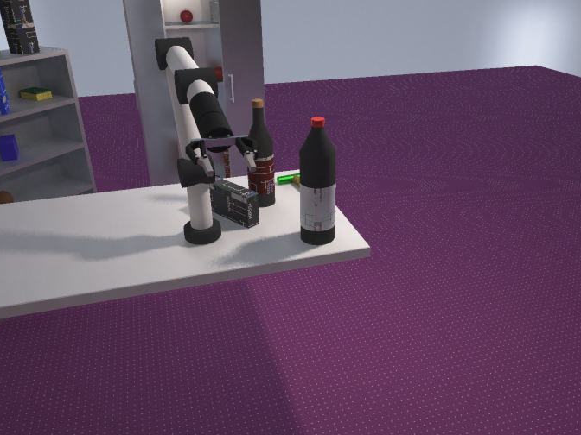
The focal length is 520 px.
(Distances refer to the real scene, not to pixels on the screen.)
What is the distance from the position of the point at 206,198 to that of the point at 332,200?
1.013ft

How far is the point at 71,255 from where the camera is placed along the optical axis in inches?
50.26

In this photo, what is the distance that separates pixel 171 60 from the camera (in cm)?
117.8

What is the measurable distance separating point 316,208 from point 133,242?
473mm

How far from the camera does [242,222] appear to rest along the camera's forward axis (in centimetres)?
139.2

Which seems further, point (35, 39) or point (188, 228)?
point (35, 39)

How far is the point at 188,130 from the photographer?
123.5 centimetres

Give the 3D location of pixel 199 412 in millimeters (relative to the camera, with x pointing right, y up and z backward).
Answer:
(-283, -608, -1628)

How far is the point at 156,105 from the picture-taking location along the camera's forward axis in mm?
2814

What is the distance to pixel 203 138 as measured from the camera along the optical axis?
96.3 cm

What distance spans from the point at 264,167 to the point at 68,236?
540mm

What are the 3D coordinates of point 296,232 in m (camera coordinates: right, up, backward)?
(0.017, -0.039, -1.359)

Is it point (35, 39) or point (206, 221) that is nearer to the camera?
point (206, 221)

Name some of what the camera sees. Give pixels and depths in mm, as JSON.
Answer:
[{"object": "bottle", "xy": [264, 160], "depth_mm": 1436}, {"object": "box", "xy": [234, 202], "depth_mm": 1386}]

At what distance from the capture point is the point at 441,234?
8.587 ft

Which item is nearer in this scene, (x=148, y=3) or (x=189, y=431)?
(x=189, y=431)

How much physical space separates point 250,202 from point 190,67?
38.4 centimetres

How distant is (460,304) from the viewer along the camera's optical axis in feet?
6.857
